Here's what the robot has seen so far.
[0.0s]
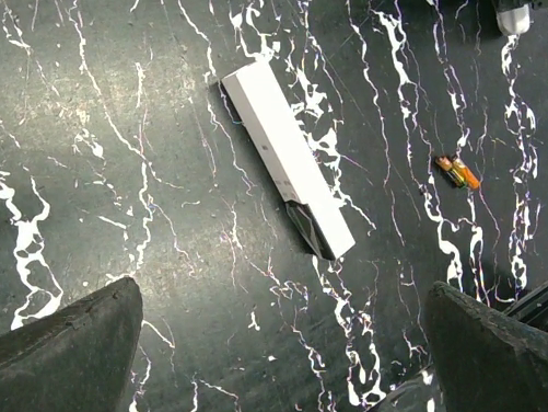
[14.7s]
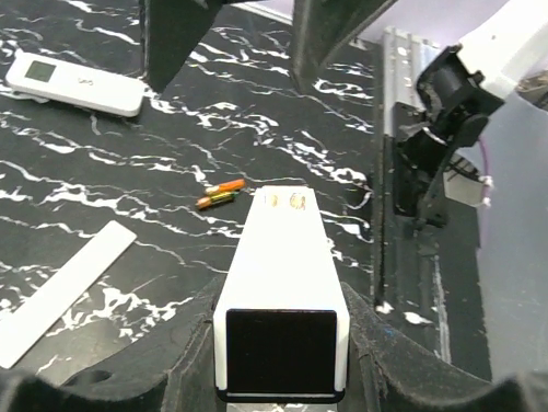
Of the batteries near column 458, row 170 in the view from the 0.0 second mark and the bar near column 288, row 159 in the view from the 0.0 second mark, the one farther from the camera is the batteries.
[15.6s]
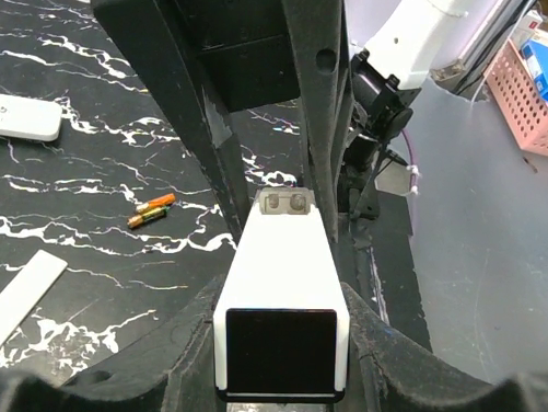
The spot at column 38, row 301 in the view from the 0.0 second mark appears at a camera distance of 280mm.
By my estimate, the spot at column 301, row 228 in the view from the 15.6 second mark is 155mm from the camera.
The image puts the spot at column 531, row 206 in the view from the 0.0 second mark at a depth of 525mm.
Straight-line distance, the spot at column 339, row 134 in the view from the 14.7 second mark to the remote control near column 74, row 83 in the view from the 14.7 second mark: 313mm.
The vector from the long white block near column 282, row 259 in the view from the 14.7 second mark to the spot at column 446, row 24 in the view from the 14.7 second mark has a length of 768mm.
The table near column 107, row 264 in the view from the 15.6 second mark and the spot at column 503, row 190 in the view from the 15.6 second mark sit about 574mm from each other.
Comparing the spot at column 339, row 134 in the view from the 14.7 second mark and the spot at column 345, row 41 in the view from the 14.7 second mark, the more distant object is the spot at column 339, row 134 in the view from the 14.7 second mark.
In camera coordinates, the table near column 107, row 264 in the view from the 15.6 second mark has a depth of 447mm.
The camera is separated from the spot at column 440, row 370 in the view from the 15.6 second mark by 76mm.
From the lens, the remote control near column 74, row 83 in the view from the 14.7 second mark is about 510mm away.
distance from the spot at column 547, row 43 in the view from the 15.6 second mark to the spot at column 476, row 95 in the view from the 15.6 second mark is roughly 165mm
